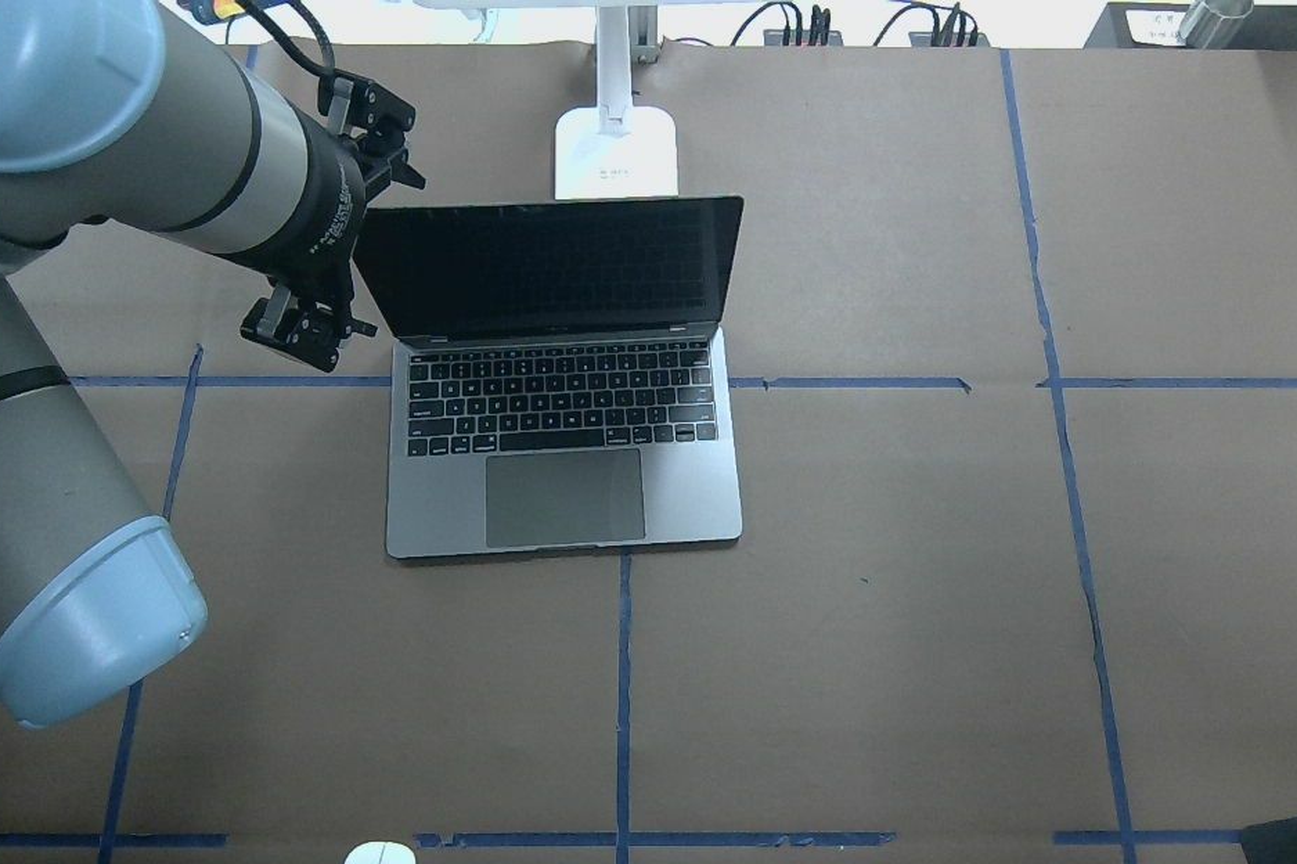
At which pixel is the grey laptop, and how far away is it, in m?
(554, 373), 0.893 m
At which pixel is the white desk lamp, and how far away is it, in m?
(618, 147), 0.968 m
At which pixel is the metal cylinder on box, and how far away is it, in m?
(1206, 24), 1.079 m
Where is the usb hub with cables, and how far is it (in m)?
(818, 29), 1.130 m
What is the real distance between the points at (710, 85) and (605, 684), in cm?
64.1
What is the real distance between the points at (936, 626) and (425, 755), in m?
0.437
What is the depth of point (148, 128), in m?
0.306
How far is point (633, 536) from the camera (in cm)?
83.3
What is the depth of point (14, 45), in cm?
25.9
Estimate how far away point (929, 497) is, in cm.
86.0
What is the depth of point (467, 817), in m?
0.761
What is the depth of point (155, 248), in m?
0.940
